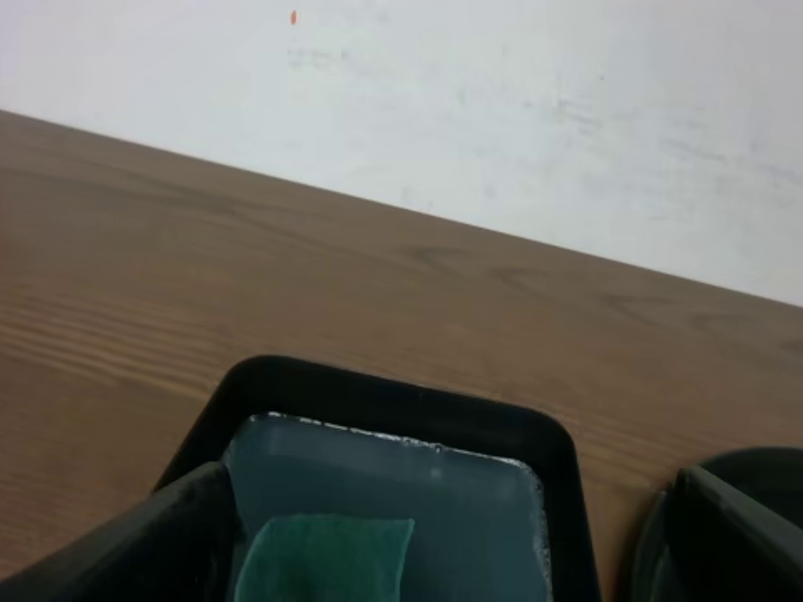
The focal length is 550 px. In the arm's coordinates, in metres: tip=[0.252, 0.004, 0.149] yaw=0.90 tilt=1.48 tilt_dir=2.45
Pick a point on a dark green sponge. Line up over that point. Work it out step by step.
Dark green sponge: pixel (323, 559)
Where the gripper would land: below the picture
Offset right in the picture ≈ -0.020 m
Offset up in the picture ≈ 0.070 m
Picture right, in the arm's axes = (cos(yaw), sin(yaw)) = (cos(0.90), sin(0.90)) = (0.622, 0.783)
Picture up, in the arm's axes = (-sin(yaw), cos(yaw)) = (-0.783, 0.622)
Move = offset right × picture right + offset up × picture up = -0.020 × (0.622, 0.783) + 0.070 × (-0.783, 0.622) = (-0.067, 0.028) m
Target = tip + move = (0.252, 0.004) + (-0.067, 0.028) = (0.185, 0.032) m
Length of the move = √((-0.067)² + 0.028²) = 0.073 m
Already lined up (within 0.02 m)? 0.073 ≥ 0.02, so no
